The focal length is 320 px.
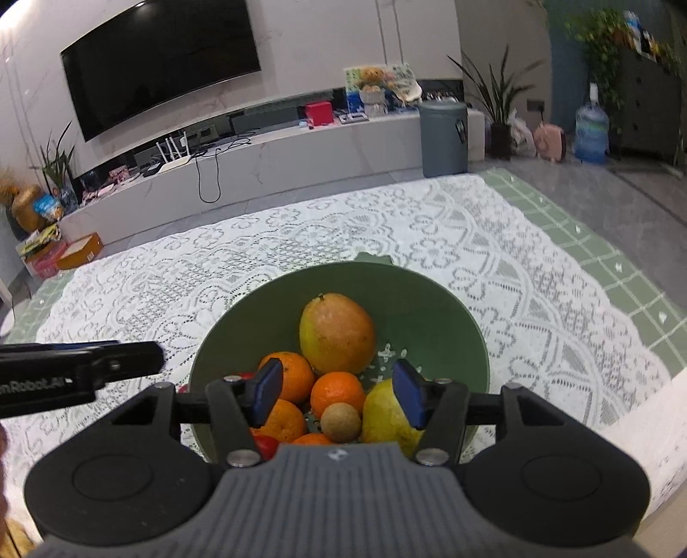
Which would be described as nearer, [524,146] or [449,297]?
[449,297]

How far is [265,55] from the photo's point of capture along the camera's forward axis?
142.2 cm

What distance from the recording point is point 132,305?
1.383 feet

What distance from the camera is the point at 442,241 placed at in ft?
1.37

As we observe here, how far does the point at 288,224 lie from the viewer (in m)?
0.52

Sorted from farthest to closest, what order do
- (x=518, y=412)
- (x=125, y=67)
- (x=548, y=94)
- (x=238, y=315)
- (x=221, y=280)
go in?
(x=548, y=94) → (x=125, y=67) → (x=221, y=280) → (x=238, y=315) → (x=518, y=412)

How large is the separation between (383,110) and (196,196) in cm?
116.7

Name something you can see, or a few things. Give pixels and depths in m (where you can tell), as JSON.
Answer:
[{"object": "small matte tan ball-shaped fruit", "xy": [341, 422], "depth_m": 0.194}, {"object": "big smooth pear-shaped fruit", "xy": [335, 335], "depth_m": 0.242}, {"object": "glossy red fruit", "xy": [266, 447]}, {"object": "yellow-green fruit", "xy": [381, 419], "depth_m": 0.183}, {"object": "green bowl", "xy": [434, 300], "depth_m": 0.237}]

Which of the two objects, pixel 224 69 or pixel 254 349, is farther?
pixel 224 69

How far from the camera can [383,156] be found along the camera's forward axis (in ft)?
5.45

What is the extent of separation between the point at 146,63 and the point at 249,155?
0.90m

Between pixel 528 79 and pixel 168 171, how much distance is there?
7.814ft

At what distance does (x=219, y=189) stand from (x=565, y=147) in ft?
7.24

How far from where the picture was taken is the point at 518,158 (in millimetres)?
1735

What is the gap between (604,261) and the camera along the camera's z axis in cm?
33.0

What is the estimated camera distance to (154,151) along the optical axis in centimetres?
164.9

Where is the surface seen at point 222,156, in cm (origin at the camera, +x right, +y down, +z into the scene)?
(-62.3, -70.8, 154.6)

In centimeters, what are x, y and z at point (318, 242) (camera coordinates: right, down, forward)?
(-3.0, -6.8, 46.4)
